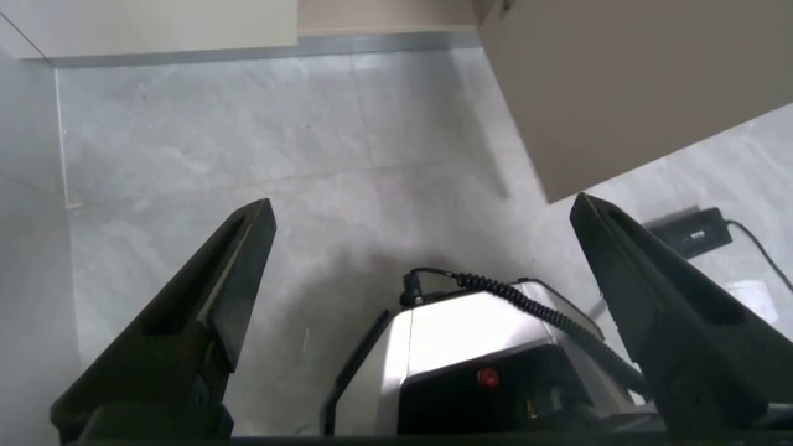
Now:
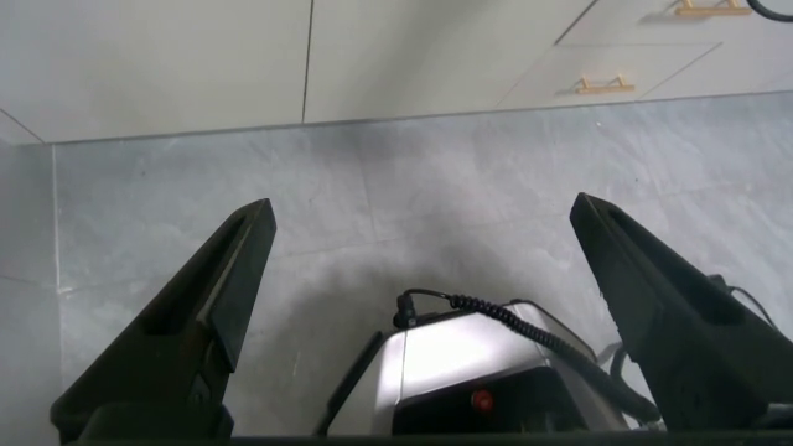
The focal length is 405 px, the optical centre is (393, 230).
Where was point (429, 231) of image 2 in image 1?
[424, 158]
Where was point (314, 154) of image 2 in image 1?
[310, 82]
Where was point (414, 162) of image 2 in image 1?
[409, 93]
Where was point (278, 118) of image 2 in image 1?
[272, 37]
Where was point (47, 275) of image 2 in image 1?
[56, 189]
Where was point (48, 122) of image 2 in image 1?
[48, 32]
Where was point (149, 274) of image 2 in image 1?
[152, 193]
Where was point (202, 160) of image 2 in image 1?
[201, 86]
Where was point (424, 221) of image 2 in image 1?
[419, 149]
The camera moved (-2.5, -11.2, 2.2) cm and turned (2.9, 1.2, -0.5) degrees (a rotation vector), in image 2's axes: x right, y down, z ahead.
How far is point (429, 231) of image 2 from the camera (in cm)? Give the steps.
Same point in image 1: (424, 158)
Lens distortion: small
Without the rotation = (424, 158) rotated by (-2.9, -1.2, 0.5) degrees = (416, 179)
Shift in y = 179 - 231 = -52 px
Pixels from centre = 179 - 230 = -51 px
Depth = (focal length * move down - pixels from centre * move ahead) / shift = (405 * (-11.2) - (-51) * 2.2) / (-52) = (-4536 - (-112.2)) / (-52) = -4423.8 / (-52) = 85.1 cm
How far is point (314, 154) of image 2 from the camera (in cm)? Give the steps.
Same point in image 1: (310, 82)
Lens distortion: small
Without the rotation = (310, 82) rotated by (-2.9, -1.2, 0.5) degrees = (304, 103)
Shift in y = 103 - 154 = -51 px
Pixels from centre = 103 - 230 = -127 px
Depth = (focal length * move down - pixels from centre * move ahead) / shift = (405 * (-11.2) - (-127) * 2.2) / (-51) = (-4536 - (-279.4)) / (-51) = -4256.6 / (-51) = 83.5 cm
